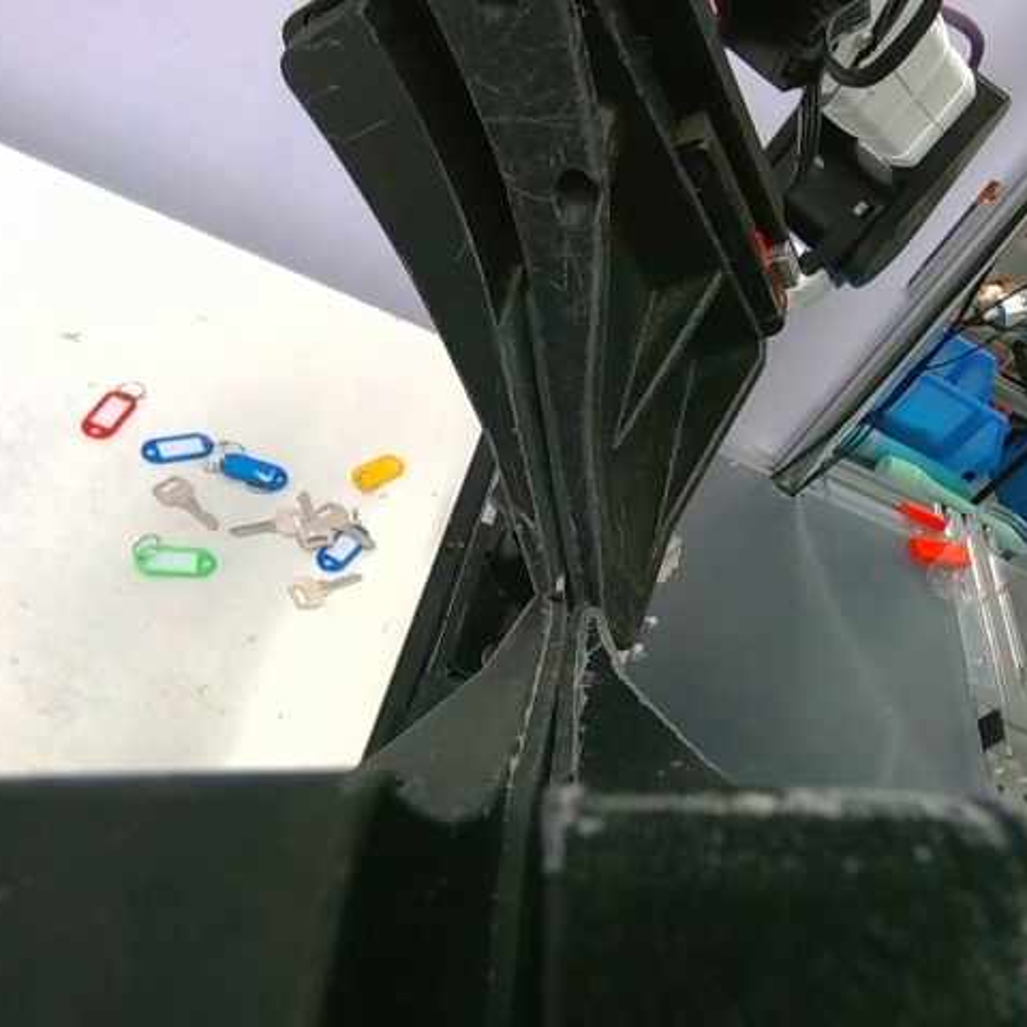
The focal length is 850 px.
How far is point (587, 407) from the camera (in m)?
0.149
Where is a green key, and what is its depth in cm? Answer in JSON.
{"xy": [161, 561], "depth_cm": 55.4}
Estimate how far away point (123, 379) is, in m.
0.629
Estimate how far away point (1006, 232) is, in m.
0.673
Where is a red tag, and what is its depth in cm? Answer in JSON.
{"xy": [118, 405], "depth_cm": 61.3}
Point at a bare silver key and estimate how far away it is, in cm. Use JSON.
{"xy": [176, 491], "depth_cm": 59.1}
